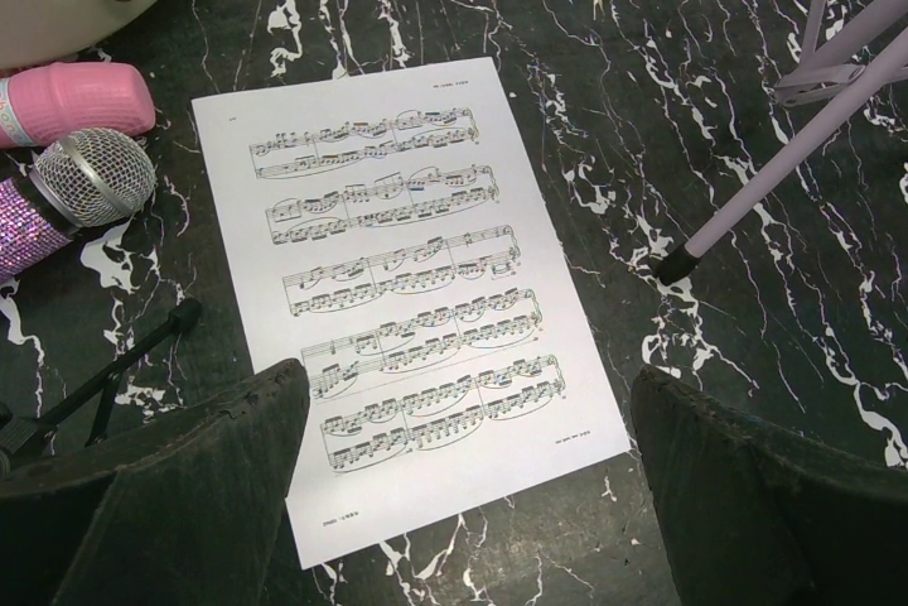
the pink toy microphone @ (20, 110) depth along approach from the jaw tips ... 7 in
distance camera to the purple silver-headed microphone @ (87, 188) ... 11 in
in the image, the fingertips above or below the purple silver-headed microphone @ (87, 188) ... below
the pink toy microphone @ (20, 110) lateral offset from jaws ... left 10 in
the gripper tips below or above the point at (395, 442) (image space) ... above
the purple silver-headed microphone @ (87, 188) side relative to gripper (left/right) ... left
